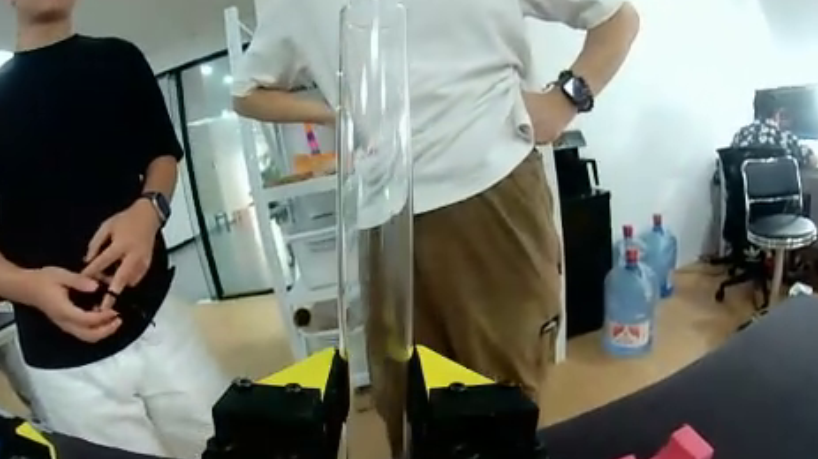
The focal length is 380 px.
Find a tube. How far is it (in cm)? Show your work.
Pixel: (371, 149)
Edges: (340, 288), (412, 288)
Size in pixels = 412 − 340 = 72 px
Real size ≈ 1.9 cm
Distance = focal length × real size ÷ size in pixels = 380 × 1.9 ÷ 72 = 10.0 cm
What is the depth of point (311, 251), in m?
1.363
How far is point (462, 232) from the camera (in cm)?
53.6
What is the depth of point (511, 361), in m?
0.563
